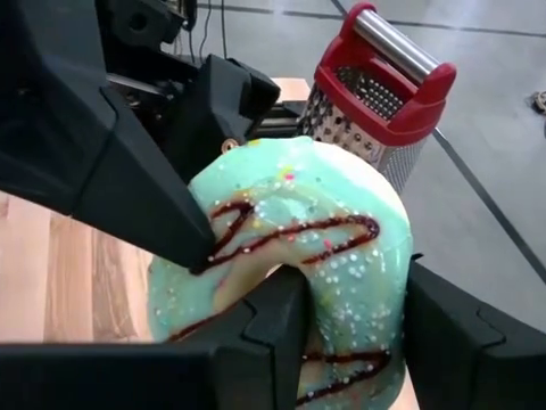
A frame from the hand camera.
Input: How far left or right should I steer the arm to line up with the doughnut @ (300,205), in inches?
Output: Close to 0.6 in to the left.
